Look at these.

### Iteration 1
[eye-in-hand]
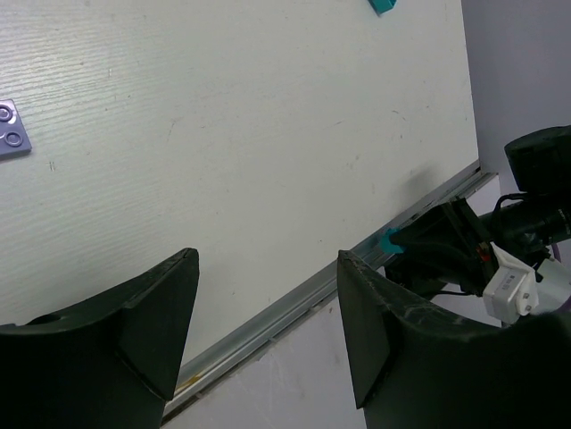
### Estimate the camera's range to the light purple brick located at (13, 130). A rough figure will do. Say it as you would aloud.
Twenty-two centimetres

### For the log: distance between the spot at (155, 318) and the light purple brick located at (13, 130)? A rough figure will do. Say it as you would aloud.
Twenty centimetres

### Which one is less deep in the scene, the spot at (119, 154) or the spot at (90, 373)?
The spot at (90, 373)

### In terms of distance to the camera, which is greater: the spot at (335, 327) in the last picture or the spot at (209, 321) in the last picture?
The spot at (335, 327) in the last picture

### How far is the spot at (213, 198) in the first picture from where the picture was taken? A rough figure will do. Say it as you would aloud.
Thirty-three centimetres


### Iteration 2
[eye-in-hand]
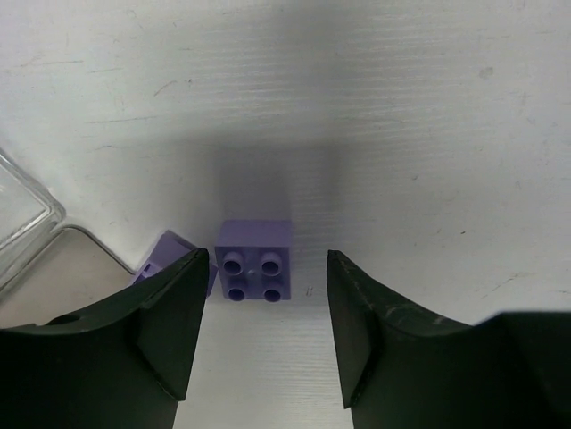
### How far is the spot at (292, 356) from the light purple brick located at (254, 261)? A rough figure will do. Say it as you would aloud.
Ten centimetres

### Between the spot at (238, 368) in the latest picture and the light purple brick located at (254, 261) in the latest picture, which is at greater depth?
The spot at (238, 368) in the latest picture

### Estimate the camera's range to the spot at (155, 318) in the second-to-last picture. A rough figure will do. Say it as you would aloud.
Ten centimetres

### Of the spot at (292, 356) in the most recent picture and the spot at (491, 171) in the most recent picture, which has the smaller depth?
The spot at (491, 171) in the most recent picture

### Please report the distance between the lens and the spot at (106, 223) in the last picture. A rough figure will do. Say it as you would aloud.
Seventeen centimetres

